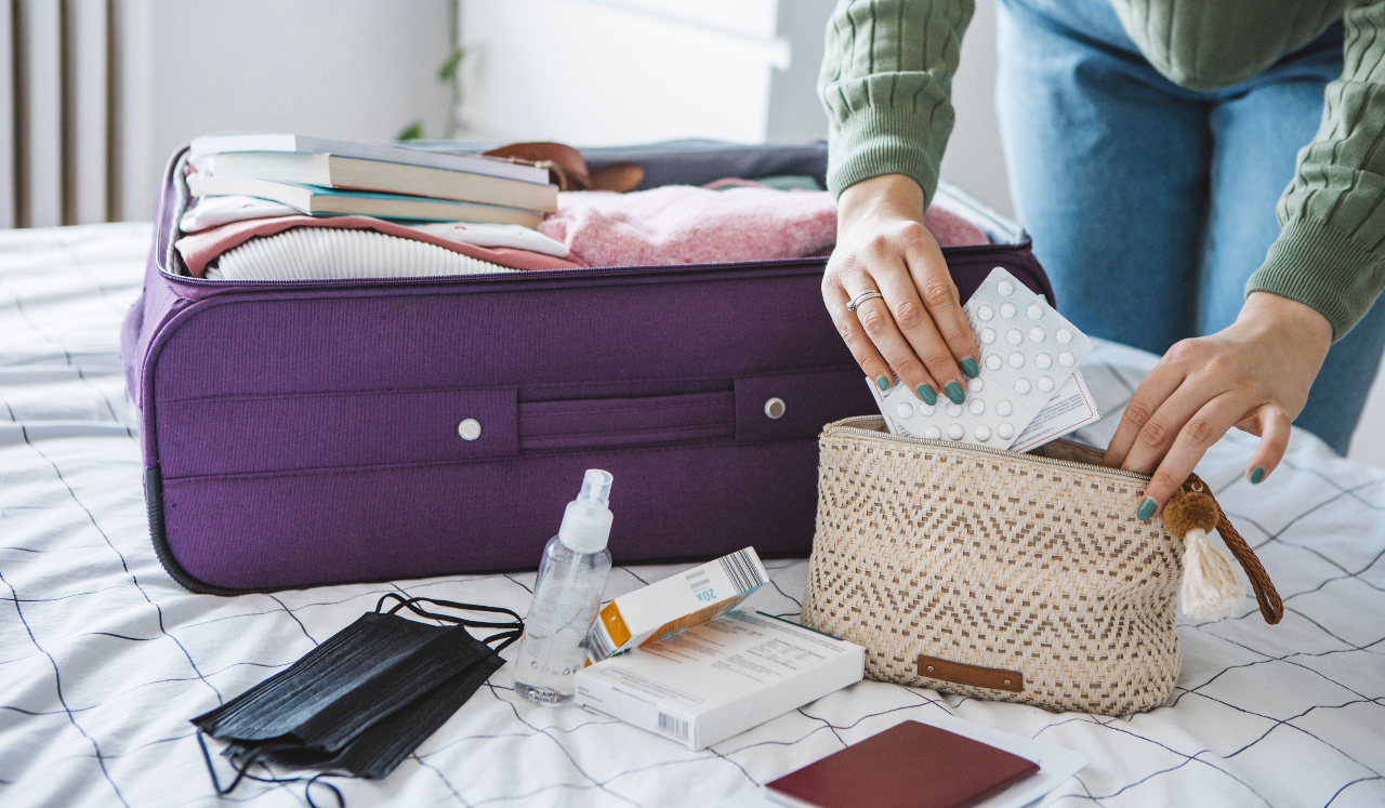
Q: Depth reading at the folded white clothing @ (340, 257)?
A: about 0.917m
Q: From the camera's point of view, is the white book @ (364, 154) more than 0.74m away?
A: yep
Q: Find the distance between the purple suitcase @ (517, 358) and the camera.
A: about 0.913m
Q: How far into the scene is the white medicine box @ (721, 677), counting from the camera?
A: about 0.784m
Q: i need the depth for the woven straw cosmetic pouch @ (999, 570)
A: about 0.799m
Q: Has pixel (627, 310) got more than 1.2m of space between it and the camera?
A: nope
